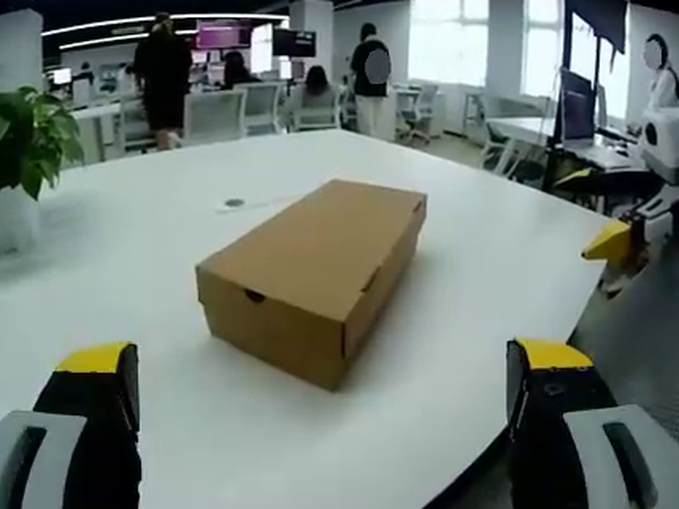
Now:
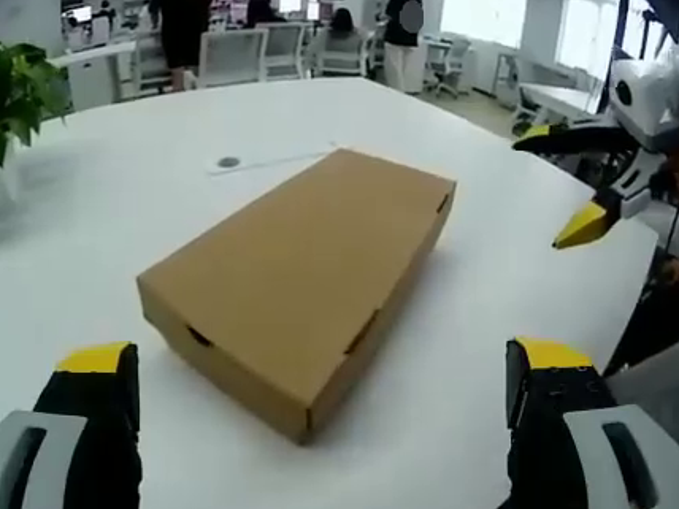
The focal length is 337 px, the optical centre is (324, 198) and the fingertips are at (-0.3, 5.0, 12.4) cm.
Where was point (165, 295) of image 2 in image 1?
[222, 275]
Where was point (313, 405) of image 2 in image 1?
[346, 321]
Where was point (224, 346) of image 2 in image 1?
[275, 296]
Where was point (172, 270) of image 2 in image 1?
[223, 260]
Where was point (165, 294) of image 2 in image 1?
[222, 274]
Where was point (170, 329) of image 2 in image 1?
[221, 303]
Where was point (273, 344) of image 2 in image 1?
[310, 290]
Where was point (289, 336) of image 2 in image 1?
[320, 285]
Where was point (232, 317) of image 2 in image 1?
[277, 280]
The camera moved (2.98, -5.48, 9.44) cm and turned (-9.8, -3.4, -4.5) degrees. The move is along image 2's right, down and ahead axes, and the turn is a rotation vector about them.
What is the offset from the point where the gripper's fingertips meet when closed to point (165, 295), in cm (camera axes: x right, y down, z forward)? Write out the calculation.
In image 1: (222, 275)
Lens distortion: too large to triangulate
Estimated depth ≈ 20.1 cm
Right of the camera ≈ -10.6 cm
Down from the camera ≈ 6.5 cm
Offset = (right, down, depth) - fingertips = (-10.6, 6.5, 20.1) - (-0.3, 5.0, 12.4) = (-10.3, 1.5, 7.7) cm
Is that point where the fingertips would close? no
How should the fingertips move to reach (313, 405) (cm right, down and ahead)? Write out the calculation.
In image 1: (346, 321)
Lens distortion: too large to triangulate
Estimated depth ≈ 15.2 cm
Right of the camera ≈ -0.6 cm
Down from the camera ≈ 10.8 cm
Offset = (right, down, depth) - fingertips = (-0.6, 10.8, 15.2) - (-0.3, 5.0, 12.4) = (-0.3, 5.8, 2.8) cm
Is that point where the fingertips would close? no
